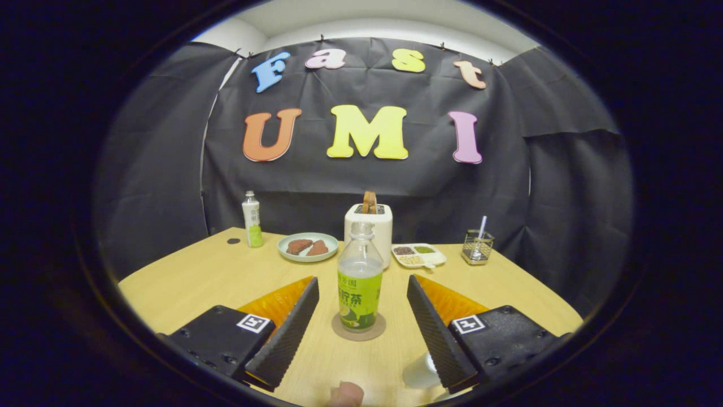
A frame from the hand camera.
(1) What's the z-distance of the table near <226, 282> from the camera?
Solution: About 28.8 centimeters
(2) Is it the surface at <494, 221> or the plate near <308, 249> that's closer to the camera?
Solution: The plate near <308, 249>
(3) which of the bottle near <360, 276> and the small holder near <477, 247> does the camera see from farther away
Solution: The small holder
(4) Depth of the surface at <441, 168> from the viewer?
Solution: About 72.4 centimeters
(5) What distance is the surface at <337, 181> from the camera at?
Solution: About 74.0 centimeters
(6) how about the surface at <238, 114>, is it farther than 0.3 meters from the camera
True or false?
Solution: True
